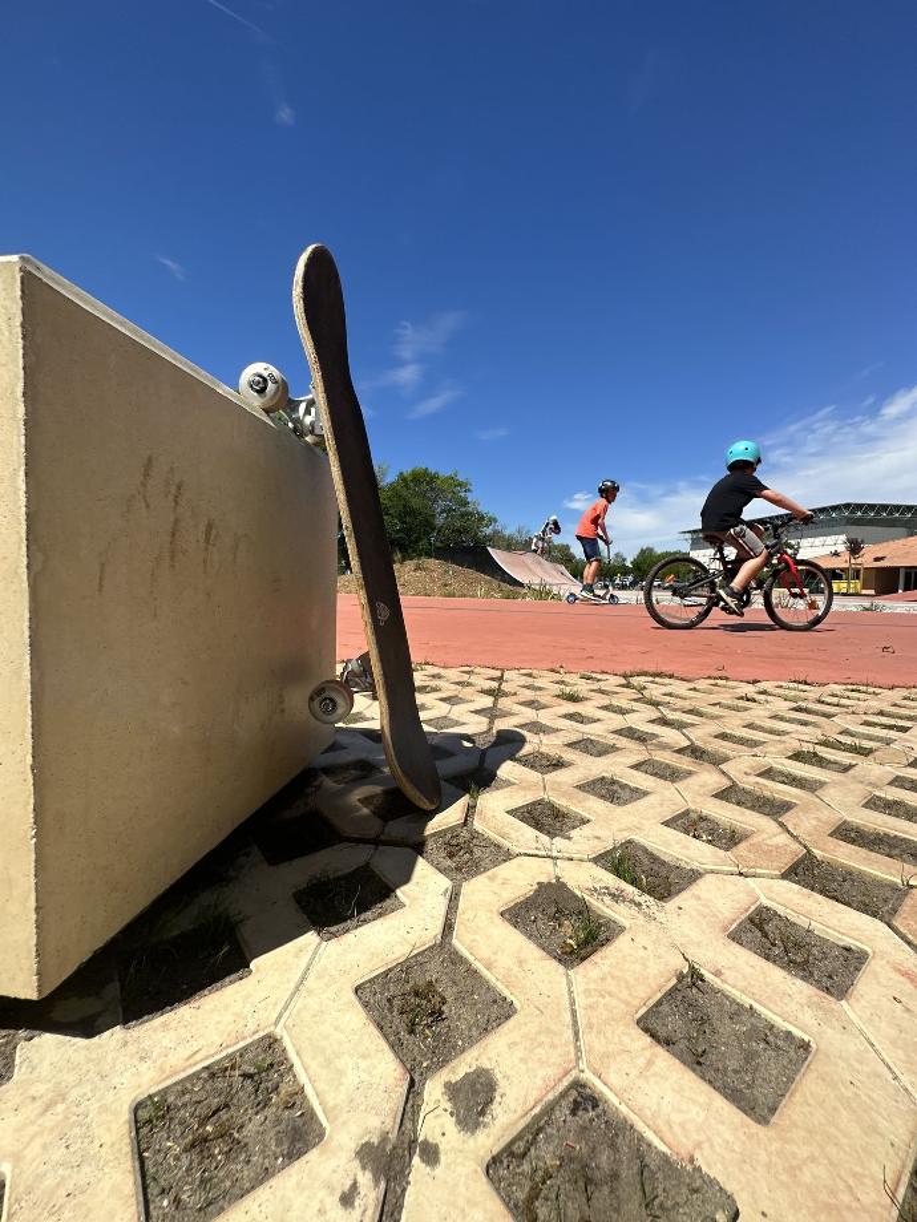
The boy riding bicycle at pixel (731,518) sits 12.9 ft from the camera.
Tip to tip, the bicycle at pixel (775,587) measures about 4.6 ft.
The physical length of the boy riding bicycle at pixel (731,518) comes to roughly 3.9 ft.
